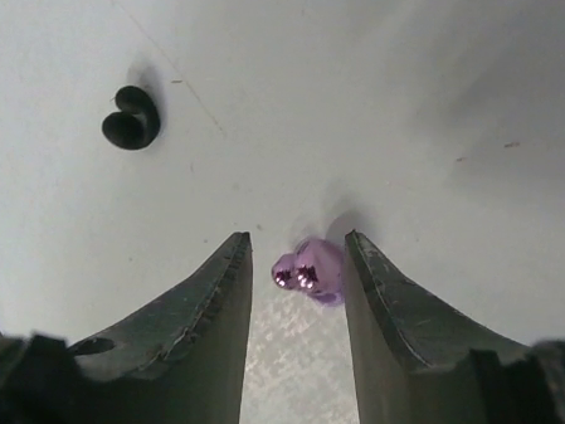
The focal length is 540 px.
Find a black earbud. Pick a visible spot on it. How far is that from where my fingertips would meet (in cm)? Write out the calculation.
Where the fingertips would meet: pixel (298, 241), depth: about 14.9 cm
Black earbud: pixel (134, 123), depth: about 22.3 cm
Ahead = object depth - fingertip depth = 22.3 - 14.9 = 7.4 cm
Right of the fingertips: about -6.8 cm
Down from the fingertips: about -4.0 cm
Total distance = sqrt(ahead^2 + right^2 + down^2) = sqrt(7.4^2 + (-6.8)^2 + (-4.0)^2) = 10.8 cm
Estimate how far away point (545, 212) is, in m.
0.14
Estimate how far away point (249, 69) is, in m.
0.19
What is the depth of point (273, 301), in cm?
21.0
